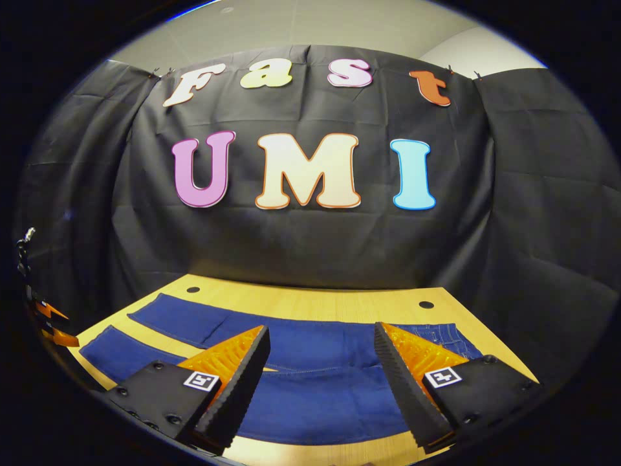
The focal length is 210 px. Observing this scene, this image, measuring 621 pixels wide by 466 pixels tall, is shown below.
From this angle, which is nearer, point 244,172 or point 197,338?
point 197,338

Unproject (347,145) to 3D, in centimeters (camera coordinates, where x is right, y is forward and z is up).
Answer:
(12.4, 66.9, 34.7)

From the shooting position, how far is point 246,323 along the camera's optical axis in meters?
0.512

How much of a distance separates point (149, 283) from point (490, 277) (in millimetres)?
1624

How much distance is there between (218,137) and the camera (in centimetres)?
68.7

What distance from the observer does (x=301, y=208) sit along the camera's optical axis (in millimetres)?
704

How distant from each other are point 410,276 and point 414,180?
41.1cm

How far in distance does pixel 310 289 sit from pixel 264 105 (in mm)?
850

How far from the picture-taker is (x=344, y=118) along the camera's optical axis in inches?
26.51

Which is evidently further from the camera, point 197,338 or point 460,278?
point 460,278

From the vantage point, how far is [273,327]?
499 mm

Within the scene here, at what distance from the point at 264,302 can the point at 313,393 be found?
1.363ft

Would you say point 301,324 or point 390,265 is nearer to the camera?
point 301,324

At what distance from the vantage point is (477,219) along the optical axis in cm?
67.7

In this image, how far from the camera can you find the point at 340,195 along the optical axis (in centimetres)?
69.0

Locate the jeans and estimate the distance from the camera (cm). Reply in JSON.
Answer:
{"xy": [322, 388], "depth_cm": 28.6}

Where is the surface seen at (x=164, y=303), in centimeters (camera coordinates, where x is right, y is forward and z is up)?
(-49.7, 54.2, -26.2)

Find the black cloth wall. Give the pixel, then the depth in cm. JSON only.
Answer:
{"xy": [322, 246], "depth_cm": 71.9}

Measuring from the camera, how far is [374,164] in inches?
26.44
